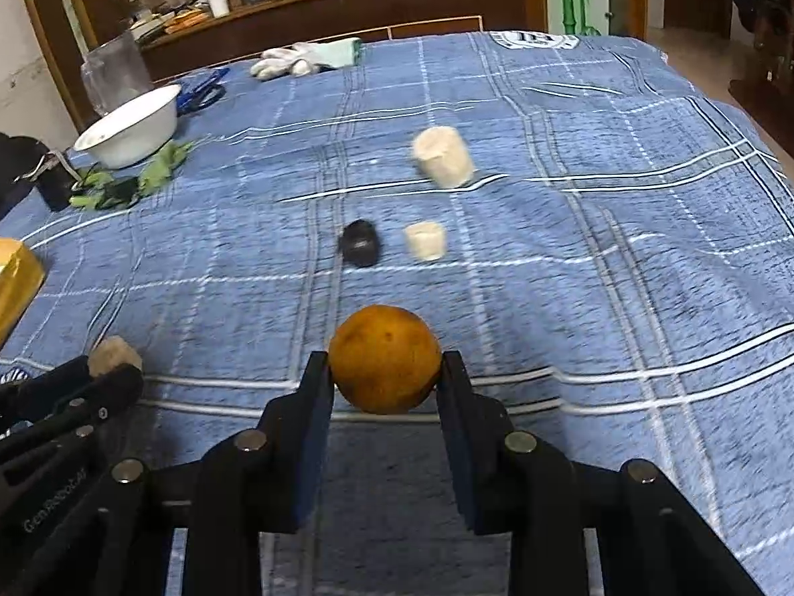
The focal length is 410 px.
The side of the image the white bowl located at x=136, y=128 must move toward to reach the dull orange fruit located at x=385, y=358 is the right.
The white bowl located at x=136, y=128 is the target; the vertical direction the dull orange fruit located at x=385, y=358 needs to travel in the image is up.
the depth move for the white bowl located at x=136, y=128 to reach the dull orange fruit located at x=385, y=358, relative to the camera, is closer
